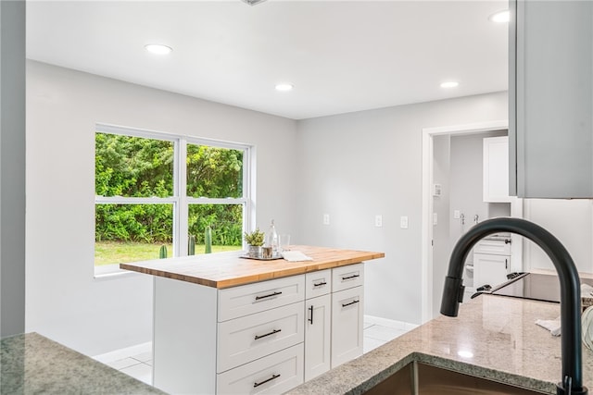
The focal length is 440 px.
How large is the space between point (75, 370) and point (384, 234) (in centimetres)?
384

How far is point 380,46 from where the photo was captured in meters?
2.73

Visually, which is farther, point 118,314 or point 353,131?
point 353,131

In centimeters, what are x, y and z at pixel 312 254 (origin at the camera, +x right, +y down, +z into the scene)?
(12, 43, 324)

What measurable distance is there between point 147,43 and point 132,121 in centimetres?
111

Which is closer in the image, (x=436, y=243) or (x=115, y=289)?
(x=115, y=289)

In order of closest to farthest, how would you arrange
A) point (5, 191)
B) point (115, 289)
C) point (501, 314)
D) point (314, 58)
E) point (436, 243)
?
point (5, 191) → point (501, 314) → point (314, 58) → point (115, 289) → point (436, 243)

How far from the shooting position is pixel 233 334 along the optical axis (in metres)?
2.33

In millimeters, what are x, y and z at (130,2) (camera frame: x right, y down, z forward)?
(-815, -958, 2148)

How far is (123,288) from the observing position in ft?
11.8

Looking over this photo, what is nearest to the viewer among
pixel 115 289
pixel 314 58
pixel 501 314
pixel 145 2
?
pixel 501 314

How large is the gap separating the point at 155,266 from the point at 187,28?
1.40 meters

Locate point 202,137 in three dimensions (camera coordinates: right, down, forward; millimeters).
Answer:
(-910, -583, 4242)

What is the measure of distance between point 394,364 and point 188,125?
337cm

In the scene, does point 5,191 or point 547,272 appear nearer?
point 5,191

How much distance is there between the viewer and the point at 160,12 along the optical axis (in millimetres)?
2246

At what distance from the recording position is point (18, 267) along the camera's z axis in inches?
48.8

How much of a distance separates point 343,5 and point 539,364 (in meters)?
1.75

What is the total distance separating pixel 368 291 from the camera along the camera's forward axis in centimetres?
467

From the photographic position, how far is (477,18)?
7.55ft

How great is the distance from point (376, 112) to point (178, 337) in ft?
10.2

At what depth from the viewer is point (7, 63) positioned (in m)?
1.22

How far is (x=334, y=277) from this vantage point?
9.93ft
